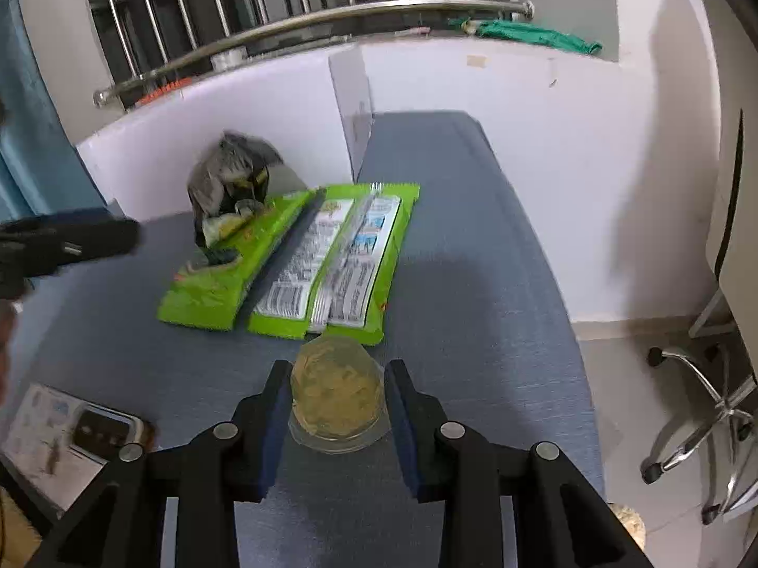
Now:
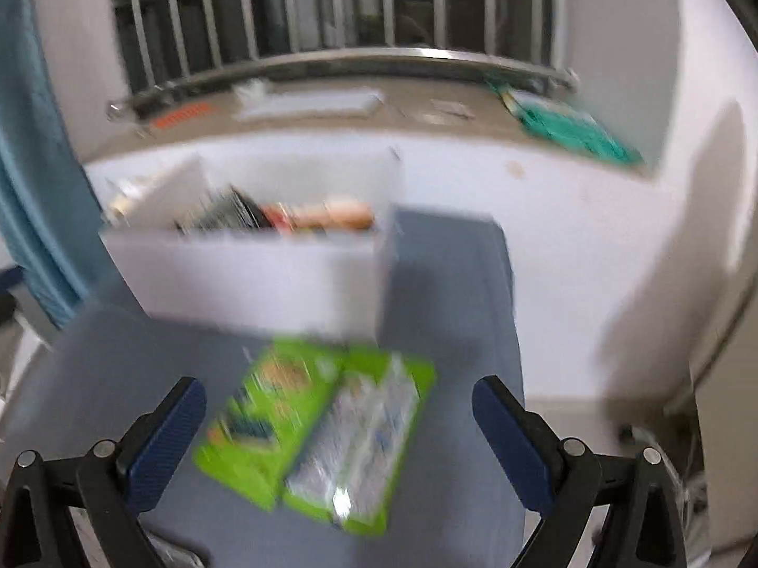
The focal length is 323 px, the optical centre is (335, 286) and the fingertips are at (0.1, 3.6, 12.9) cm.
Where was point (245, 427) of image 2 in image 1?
[209, 260]
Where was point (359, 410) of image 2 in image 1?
[337, 222]
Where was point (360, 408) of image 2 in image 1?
[338, 221]
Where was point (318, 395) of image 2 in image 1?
[289, 216]
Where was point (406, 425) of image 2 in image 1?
[392, 227]
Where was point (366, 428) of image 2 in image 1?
[346, 232]
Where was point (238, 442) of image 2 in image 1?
[201, 273]
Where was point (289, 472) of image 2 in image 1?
[253, 286]
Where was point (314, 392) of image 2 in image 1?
[284, 215]
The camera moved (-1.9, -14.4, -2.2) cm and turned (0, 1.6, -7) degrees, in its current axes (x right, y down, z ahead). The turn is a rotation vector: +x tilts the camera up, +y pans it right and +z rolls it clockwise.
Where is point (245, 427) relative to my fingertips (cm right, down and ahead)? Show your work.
Same point in image 1: (209, 260)
Lens distortion: too large to triangulate
Depth by eye ≈ 23.6 cm
Right of the camera ≈ -7.3 cm
Down from the camera ≈ 11.4 cm
From the fingertips = (right, down, depth) - fingertips = (-7.3, 11.4, 23.6) - (0.1, 3.6, 12.9) = (-7.4, 7.8, 10.7) cm
If I closed now, would that point be between the fingertips? no
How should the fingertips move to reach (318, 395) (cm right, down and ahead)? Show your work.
Same point in image 1: (289, 216)
Lens distortion: small
Without the rotation = (289, 216) rotated by (0, -1.6, 7) degrees = (289, 210)
Disparity in y = 210 - 395 = -185 px
Pixels from centre = 210 - 286 = -76 px
Depth = (focal length · move down - pixels from centre · move ahead) / disparity = (323 · (-14.4) - (-76) · (-2.2)) / (-185) = (-4651.2 - 167.2) / (-185) = -4818.4 / (-185) = 26.0 cm
Right of the camera ≈ -1.4 cm
Down from the camera ≈ 9.2 cm
From the fingertips = (right, down, depth) - fingertips = (-1.4, 9.2, 26.0) - (0.1, 3.6, 12.9) = (-1.5, 5.6, 13.1) cm
If I closed now, would that point be between the fingertips? no
